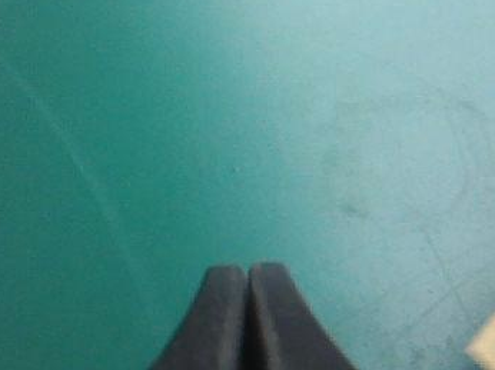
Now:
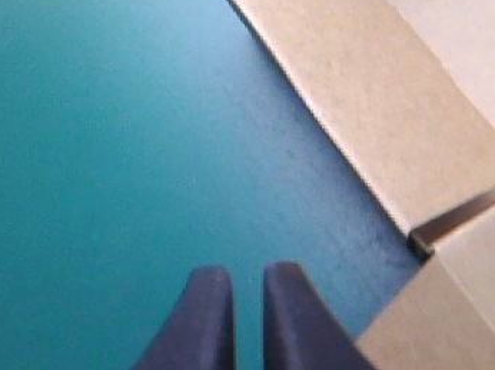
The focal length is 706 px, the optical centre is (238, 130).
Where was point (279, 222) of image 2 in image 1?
out of view
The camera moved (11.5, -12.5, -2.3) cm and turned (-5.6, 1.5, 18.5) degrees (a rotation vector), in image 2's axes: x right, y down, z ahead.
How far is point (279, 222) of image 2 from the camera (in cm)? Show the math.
Same point in image 1: out of view, so can't triangulate
Depth by eye ≈ 39.2 cm
